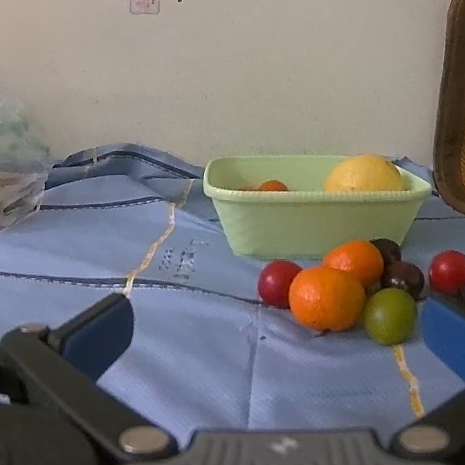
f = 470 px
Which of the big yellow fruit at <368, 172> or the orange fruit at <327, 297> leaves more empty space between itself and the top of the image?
the orange fruit
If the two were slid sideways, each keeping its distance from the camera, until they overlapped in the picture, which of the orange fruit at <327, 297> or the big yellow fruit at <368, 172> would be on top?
the orange fruit
